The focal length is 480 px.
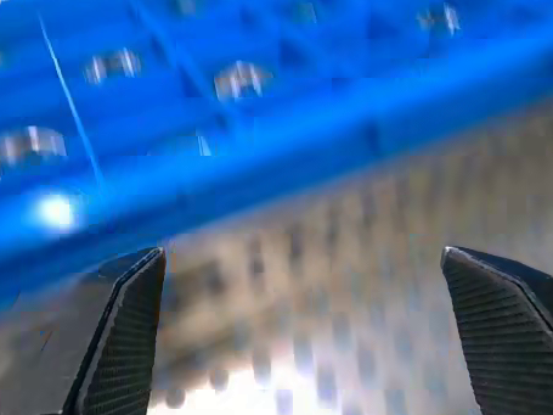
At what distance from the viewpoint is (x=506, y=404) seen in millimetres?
82

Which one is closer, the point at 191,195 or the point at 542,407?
the point at 542,407

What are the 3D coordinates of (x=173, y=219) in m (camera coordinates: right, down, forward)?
(-0.031, 0.004, 0.143)

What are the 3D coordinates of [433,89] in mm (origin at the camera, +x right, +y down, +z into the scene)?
(53, -40, 166)

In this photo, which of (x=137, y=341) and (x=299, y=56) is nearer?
(x=137, y=341)

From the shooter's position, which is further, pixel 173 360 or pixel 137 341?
pixel 173 360

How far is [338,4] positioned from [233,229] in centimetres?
17.0

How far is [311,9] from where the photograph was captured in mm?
284

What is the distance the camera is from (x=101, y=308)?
7.2 centimetres

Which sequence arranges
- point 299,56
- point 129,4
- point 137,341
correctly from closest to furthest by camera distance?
point 137,341
point 299,56
point 129,4

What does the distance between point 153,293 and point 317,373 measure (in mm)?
77

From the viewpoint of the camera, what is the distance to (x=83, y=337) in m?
0.066

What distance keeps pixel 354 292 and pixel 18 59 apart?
0.213 meters

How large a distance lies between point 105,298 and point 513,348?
67mm

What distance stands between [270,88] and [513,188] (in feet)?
0.364

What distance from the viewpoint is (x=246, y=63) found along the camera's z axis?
237mm

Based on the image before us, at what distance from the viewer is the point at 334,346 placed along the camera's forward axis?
0.514 ft

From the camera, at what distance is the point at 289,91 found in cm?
21.3

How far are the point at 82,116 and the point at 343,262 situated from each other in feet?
0.451

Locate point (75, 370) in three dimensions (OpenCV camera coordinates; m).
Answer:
(-0.026, 0.022, 0.061)

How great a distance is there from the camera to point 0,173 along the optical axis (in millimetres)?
182

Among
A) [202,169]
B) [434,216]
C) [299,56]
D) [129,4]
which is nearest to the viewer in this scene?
[202,169]

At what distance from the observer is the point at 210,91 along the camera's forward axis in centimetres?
21.1
